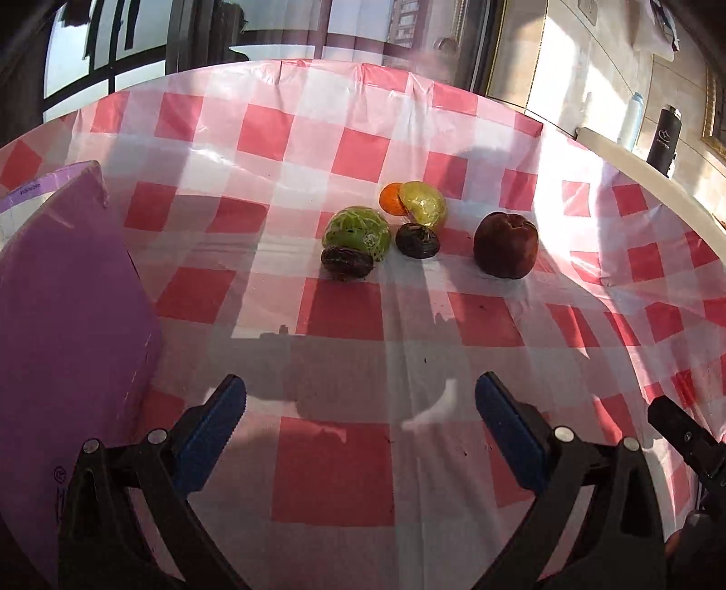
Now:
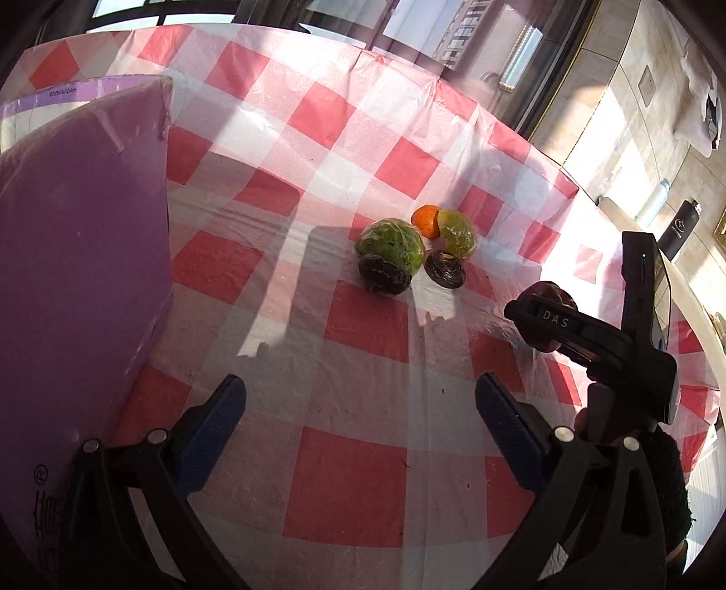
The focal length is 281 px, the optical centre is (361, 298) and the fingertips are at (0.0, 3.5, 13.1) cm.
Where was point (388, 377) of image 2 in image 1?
[363, 358]
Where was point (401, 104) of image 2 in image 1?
[334, 97]
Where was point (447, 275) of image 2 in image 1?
[418, 246]
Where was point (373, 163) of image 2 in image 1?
[326, 160]
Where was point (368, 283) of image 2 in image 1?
[333, 274]
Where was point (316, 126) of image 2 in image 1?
[262, 144]
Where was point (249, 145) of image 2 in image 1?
[209, 179]
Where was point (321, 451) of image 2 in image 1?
[300, 438]
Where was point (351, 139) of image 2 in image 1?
[299, 145]
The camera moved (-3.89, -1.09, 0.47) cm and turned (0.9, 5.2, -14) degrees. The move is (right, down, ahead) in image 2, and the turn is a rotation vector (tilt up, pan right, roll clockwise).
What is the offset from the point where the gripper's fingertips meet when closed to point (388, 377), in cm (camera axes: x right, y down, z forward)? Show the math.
Match in image 1: (363, 358)
Lens distortion: small
Corrected for the turn = (363, 358) rotated by (-0.9, -5.2, 14) degrees = (322, 359)
Shift in x = 322 - 388 = -66 px
Pixels from centre = 322 - 361 = -39 px
Depth = (focal length × move right - pixels from centre × move ahead) / shift = (281 × (-3.89) - (-39) × 0.47) / (-66) = (-1093.09 - (-18.33)) / (-66) = -1074.76 / (-66) = 16.3 cm
Right of the camera ≈ 1.6 cm
Down from the camera ≈ 4.7 cm
Offset = (right, down, depth) - fingertips = (1.6, 4.7, 16.3) - (0.0, 3.5, 13.1) = (1.6, 1.2, 3.2) cm
Between the fingers? no
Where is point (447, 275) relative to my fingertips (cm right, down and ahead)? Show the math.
Match in image 1: (418, 246)
Lens distortion: small
Corrected for the turn = (418, 246) rotated by (-0.9, -5.2, 14) degrees = (402, 263)
Shift in x = 402 - 447 = -45 px
Pixels from centre = 402 - 361 = 41 px
Depth = (focal length × move right - pixels from centre × move ahead) / shift = (281 × (-3.89) - 41 × 0.47) / (-45) = (-1093.09 - 19.27) / (-45) = -1112.36 / (-45) = 24.7 cm
Right of the camera ≈ 7.8 cm
Down from the camera ≈ -2.1 cm
Offset = (right, down, depth) - fingertips = (7.8, -2.1, 24.7) - (0.0, 3.5, 13.1) = (7.8, -5.6, 11.6) cm
Between the fingers? no
